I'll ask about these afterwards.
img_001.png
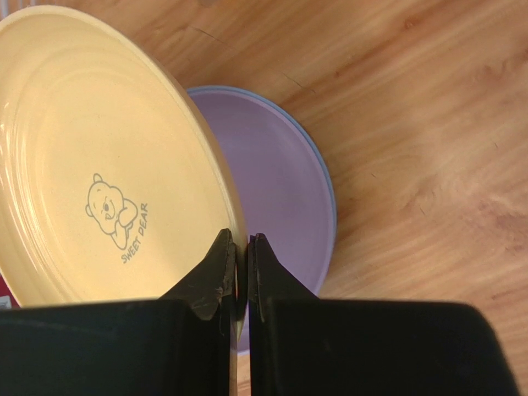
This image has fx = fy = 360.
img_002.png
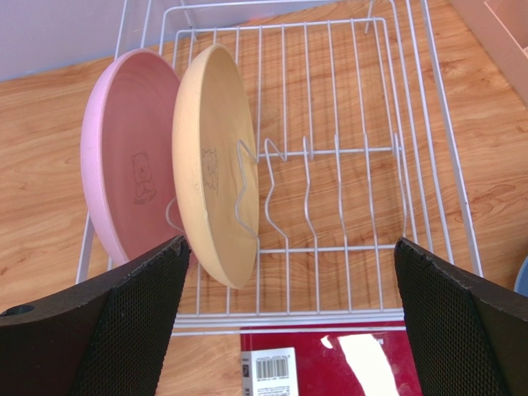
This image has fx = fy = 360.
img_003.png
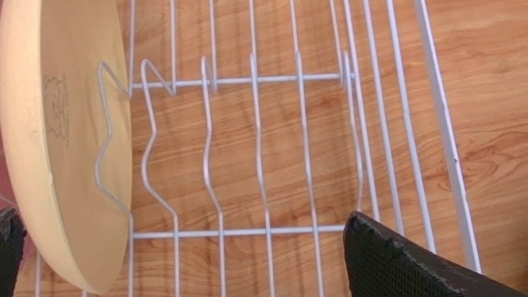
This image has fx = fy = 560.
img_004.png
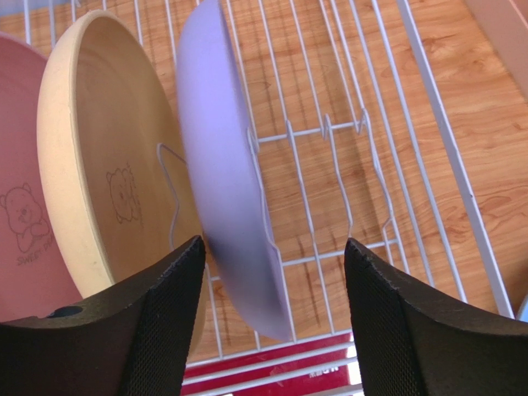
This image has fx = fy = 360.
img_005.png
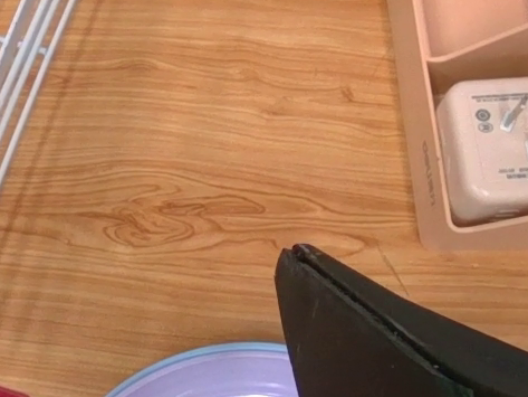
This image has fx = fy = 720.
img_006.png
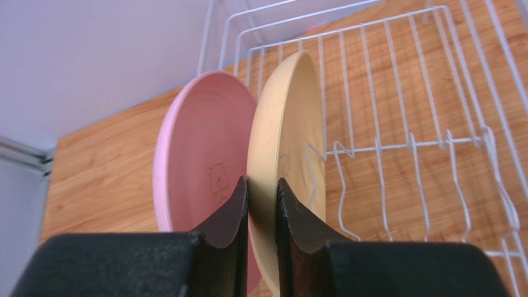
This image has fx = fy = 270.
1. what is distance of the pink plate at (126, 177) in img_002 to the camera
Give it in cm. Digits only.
29.0
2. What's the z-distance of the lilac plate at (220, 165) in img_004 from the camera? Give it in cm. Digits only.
12.9
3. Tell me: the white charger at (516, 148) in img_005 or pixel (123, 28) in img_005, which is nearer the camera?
white charger at (516, 148) in img_005
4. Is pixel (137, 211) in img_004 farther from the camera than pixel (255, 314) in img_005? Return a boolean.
False
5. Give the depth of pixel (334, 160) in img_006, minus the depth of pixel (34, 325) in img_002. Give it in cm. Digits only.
27.2
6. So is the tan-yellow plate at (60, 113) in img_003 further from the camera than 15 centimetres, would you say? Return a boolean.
True
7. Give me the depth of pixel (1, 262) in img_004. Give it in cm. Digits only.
18.9
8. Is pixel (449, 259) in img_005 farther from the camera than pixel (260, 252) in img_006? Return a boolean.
True
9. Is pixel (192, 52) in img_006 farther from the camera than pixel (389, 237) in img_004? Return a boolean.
True
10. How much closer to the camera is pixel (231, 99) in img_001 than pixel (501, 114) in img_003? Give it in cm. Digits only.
17.9
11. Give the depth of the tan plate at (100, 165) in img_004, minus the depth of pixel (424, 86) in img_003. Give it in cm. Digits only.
-25.5
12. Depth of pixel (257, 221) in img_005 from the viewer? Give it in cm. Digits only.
37.9
